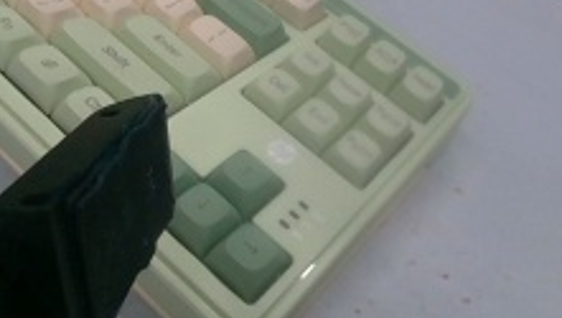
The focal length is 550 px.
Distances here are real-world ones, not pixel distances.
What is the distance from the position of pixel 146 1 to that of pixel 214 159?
77mm

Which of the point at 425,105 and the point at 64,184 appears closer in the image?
the point at 64,184

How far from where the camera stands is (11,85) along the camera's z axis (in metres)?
0.19

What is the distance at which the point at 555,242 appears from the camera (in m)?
0.24

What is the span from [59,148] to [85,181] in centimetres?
1.1

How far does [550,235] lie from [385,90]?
10.2 cm

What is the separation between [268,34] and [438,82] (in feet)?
0.23

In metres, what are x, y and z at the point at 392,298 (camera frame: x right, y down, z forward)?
(0.040, 0.050, 0.200)

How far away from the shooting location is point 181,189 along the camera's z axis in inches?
6.82

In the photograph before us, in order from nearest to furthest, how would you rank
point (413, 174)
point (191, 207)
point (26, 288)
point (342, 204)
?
point (26, 288), point (191, 207), point (342, 204), point (413, 174)

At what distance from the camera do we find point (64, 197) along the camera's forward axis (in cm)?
6.9

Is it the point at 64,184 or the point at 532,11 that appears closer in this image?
the point at 64,184

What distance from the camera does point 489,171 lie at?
0.840 feet

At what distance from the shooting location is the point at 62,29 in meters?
0.20

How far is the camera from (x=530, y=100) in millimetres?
303

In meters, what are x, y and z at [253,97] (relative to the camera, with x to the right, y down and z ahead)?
(-0.010, -0.023, 0.205)

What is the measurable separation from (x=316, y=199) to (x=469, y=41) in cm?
19.0

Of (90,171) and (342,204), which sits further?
(342,204)

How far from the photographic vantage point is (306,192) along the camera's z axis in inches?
7.38

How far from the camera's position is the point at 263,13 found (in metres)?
0.22

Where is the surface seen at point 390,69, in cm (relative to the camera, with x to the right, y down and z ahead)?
(4.5, -3.6, 21.9)

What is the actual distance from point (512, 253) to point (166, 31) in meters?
0.17

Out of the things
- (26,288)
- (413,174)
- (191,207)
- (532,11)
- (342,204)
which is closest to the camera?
(26,288)
